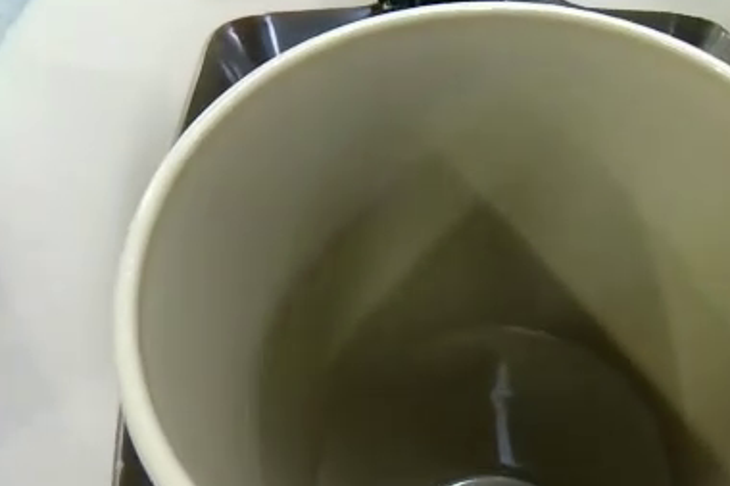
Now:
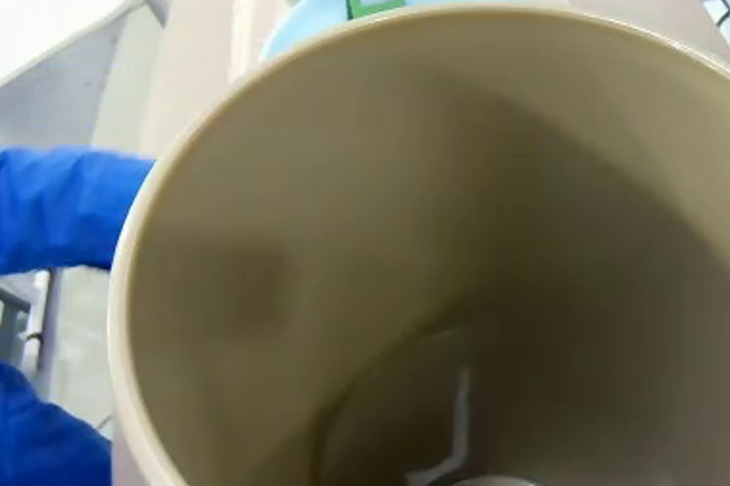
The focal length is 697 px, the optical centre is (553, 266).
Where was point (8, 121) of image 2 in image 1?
out of view
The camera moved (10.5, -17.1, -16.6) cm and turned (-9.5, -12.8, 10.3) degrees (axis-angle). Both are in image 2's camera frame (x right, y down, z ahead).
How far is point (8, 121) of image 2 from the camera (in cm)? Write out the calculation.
Match in image 1: out of view, so can't triangulate
Estimated depth: about 219.1 cm
